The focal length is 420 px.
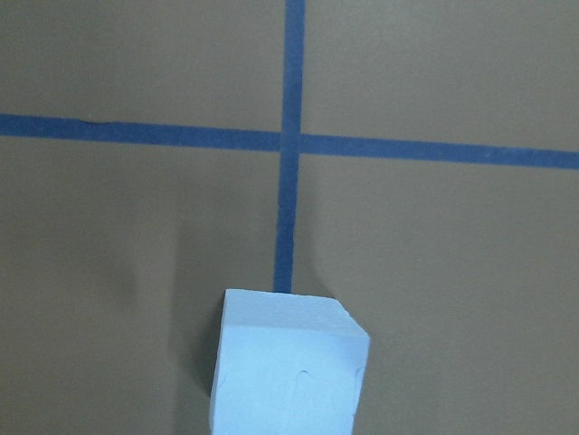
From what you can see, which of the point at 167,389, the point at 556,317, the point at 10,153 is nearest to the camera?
the point at 10,153

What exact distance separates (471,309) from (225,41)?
0.196 meters

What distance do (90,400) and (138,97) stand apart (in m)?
0.157

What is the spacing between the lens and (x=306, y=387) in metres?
0.168

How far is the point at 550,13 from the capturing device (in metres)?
0.225

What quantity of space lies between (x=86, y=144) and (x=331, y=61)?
0.129 metres

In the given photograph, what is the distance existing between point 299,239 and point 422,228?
0.068m

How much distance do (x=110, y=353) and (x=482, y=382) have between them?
20.8cm

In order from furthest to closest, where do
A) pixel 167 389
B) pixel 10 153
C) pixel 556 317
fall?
pixel 556 317, pixel 167 389, pixel 10 153

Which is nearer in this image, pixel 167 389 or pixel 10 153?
pixel 10 153

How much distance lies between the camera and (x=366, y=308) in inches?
9.10

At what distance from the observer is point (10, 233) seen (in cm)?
20.5

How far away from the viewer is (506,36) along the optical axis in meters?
0.223

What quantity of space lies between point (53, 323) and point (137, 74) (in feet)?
0.431

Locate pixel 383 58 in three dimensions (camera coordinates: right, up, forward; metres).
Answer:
(0.048, 0.083, 0.217)

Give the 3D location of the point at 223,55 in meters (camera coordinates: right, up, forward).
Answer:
(-0.032, 0.081, 0.208)

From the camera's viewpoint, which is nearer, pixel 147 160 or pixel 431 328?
pixel 147 160

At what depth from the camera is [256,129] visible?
0.214 metres

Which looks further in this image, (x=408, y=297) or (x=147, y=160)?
(x=408, y=297)

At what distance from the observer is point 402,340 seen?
23.5 centimetres

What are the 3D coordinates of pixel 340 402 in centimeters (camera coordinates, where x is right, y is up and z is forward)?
(2.1, -7.4, 17.1)

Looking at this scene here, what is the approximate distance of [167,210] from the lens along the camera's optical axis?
0.698 feet

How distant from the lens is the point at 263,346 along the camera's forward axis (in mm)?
165
